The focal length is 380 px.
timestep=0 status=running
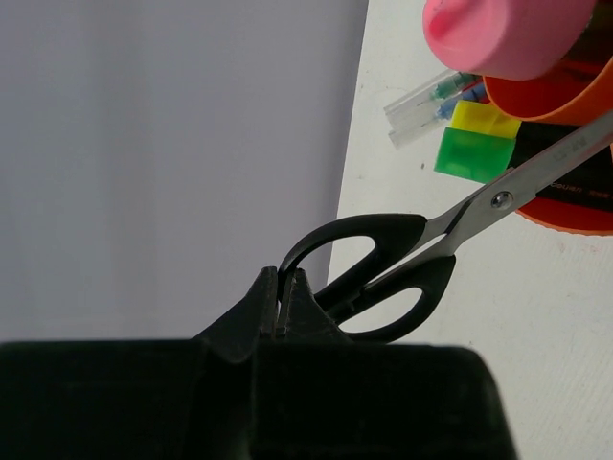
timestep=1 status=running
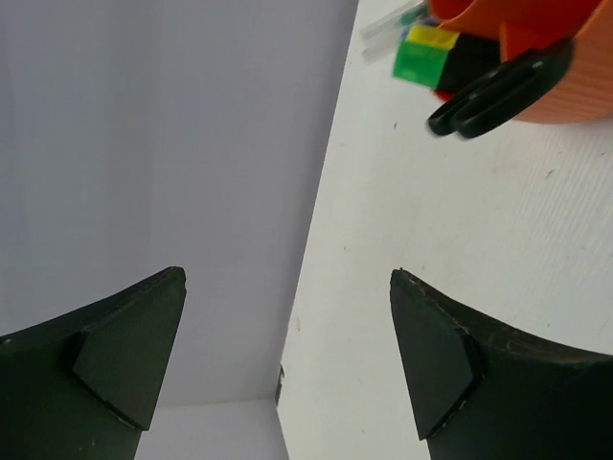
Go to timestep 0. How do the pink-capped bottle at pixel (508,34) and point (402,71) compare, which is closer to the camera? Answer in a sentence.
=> The pink-capped bottle at pixel (508,34) is closer to the camera.
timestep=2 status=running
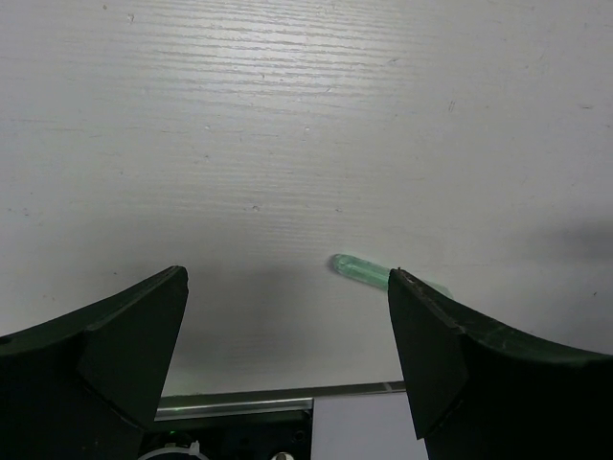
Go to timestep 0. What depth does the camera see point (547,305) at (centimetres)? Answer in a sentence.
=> It's roughly 26.7 centimeters from the lens.
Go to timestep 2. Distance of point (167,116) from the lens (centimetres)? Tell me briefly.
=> Close to 21.5 centimeters.
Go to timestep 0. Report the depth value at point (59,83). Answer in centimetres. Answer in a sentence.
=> I'd say 50.8 centimeters.
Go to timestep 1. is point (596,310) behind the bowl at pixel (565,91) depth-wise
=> Yes.
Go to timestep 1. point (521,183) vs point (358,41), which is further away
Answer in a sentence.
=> The more distant is point (358,41).
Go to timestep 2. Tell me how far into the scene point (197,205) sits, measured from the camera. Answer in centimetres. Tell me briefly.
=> Roughly 23.1 centimeters from the viewpoint.
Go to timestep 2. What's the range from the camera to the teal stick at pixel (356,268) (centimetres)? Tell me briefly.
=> 24.0 centimeters, roughly.
